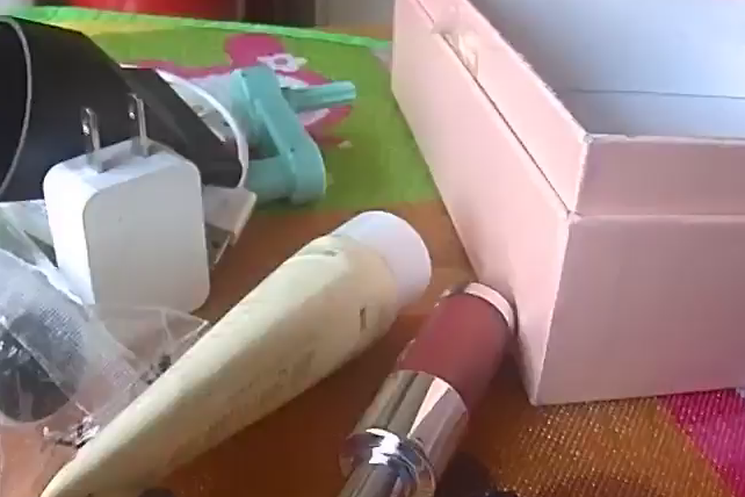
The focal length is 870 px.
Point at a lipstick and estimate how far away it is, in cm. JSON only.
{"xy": [403, 440], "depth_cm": 16.7}
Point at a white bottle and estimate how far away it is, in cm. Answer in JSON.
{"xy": [338, 293], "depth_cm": 19.4}
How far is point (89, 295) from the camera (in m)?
0.205
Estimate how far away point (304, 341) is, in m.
0.183
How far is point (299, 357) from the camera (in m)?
0.183
